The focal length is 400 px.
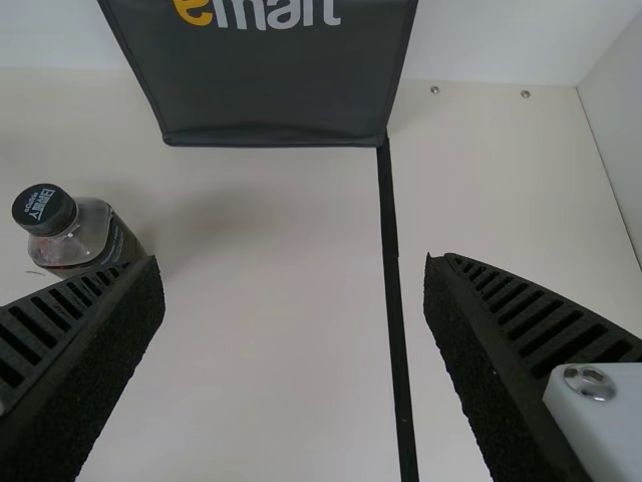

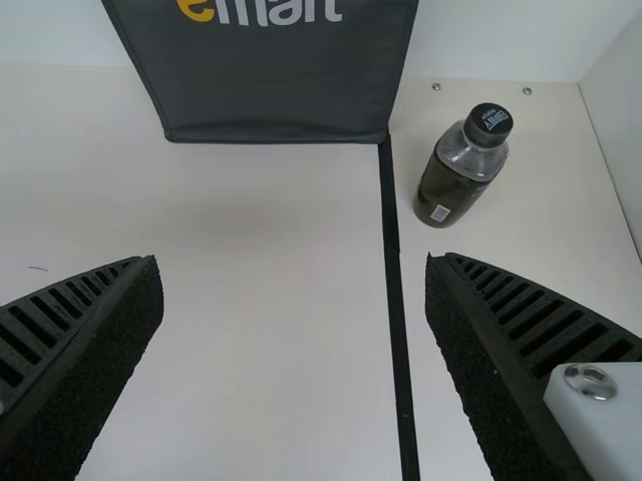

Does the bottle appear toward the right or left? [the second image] right
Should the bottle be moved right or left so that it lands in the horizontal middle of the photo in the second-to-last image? right
